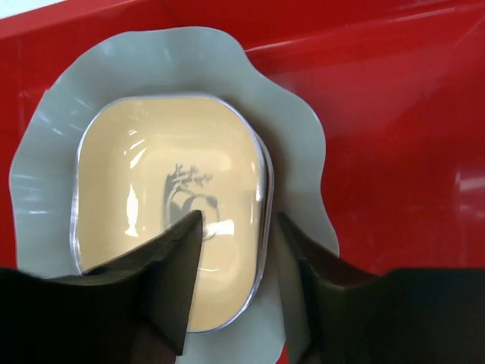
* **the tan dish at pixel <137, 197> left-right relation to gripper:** Left.
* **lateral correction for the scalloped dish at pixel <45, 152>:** Left.
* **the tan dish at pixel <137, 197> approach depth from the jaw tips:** 52mm.
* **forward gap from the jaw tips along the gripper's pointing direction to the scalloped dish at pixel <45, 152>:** 68mm.
